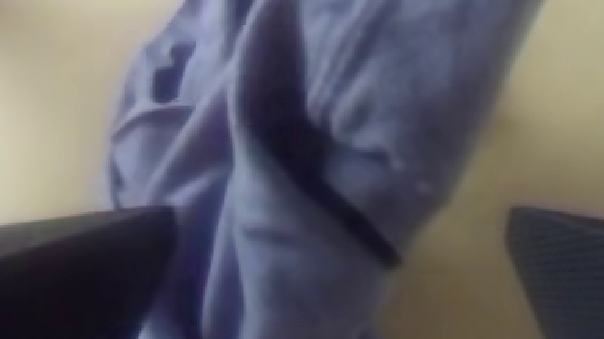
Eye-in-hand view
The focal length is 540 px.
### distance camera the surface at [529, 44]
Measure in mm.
332

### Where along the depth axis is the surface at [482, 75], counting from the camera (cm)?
9.7

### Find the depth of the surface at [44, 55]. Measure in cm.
30.8

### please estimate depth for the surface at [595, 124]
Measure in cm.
32.0

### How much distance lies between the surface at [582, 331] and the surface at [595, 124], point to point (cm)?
29.5

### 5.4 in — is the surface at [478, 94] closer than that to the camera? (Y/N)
Y

